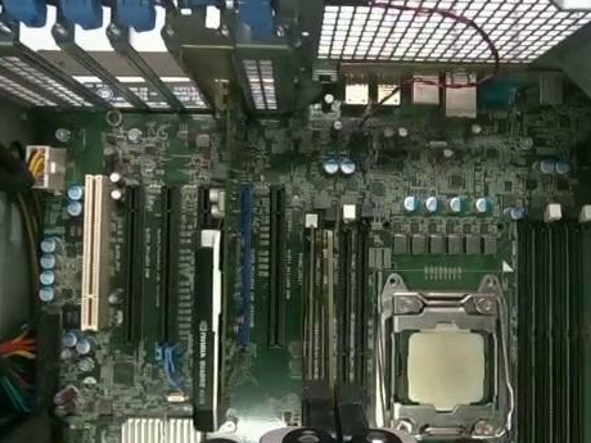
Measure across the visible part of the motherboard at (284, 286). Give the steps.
Actual size ~ 30.8 cm
Edge pixels: (44, 307), (580, 262)
Size in pixels = sqrt((580 - 44)**2 + (307 - 262)**2) = 538 px
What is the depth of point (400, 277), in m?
0.292
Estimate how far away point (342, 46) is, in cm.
24.3
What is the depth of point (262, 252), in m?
0.293
